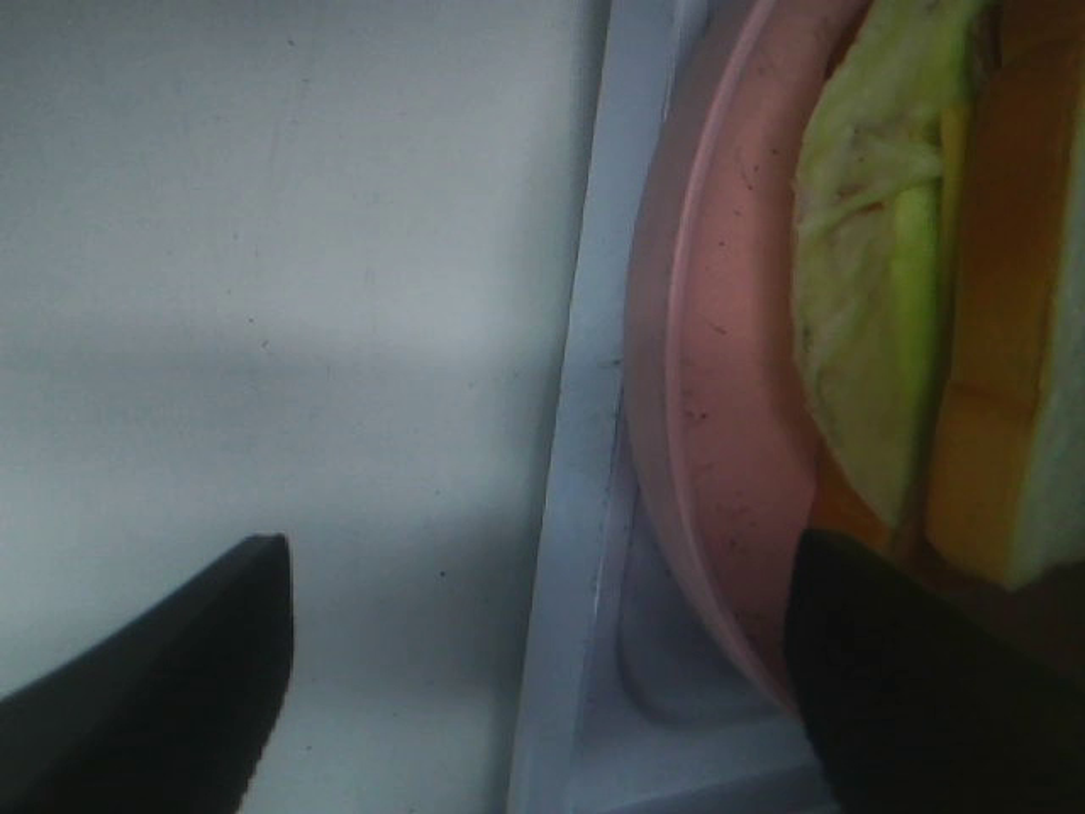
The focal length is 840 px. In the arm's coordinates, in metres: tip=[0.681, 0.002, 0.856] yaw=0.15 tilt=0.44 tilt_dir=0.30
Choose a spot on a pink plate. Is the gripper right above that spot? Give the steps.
Pink plate: pixel (724, 441)
Spot straight below the gripper: (355, 387)
Gap right in the picture ≈ 0.068 m
Gap up in the picture ≈ -0.004 m
Picture right, in the arm's axes = (cos(yaw), sin(yaw)) = (cos(0.15), sin(0.15)) = (0.989, 0.149)
Picture up, in the arm's axes = (-sin(yaw), cos(yaw)) = (-0.149, 0.989)
Move = gap right × picture right + gap up × picture up = 0.068 × (0.989, 0.149) + (-0.004) × (-0.149, 0.989) = (0.068, 0.006) m
New position = tip + move = (0.681, 0.002) + (0.068, 0.006) = (0.749, 0.008) m
Distance to move = √(0.068² + 0.006²) = 0.068 m
Lined up (within 0.02 m)? 0.068 ≥ 0.02, so no
